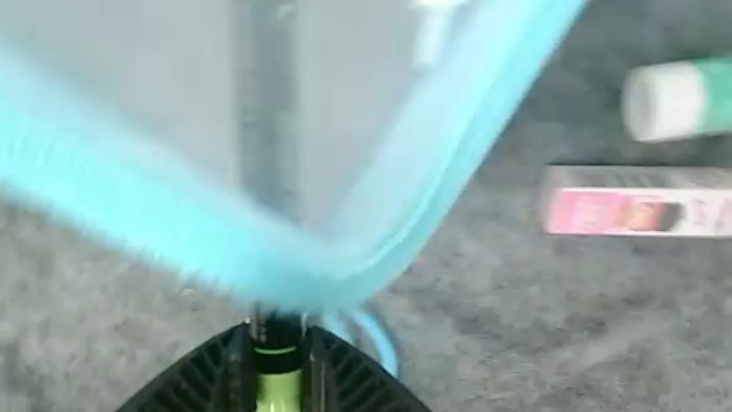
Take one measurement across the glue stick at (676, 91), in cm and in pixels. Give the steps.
Physical span ≈ 2.0 cm
Opposite edges: (674, 62), (681, 139)
Span in the image = √((681 - 674)² + (139 - 62)²) = 77 px
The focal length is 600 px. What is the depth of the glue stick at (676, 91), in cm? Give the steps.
Distance from the camera = focal length × physical span / span in the image = 600 × 2.0 / 77 = 15.6 cm
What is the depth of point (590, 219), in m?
0.176
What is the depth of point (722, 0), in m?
0.156
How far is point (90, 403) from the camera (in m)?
0.248
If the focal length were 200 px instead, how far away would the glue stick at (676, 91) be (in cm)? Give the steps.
Distance from the camera = focal length × physical span / span in the image = 200 × 2.0 / 77 = 5.2 cm
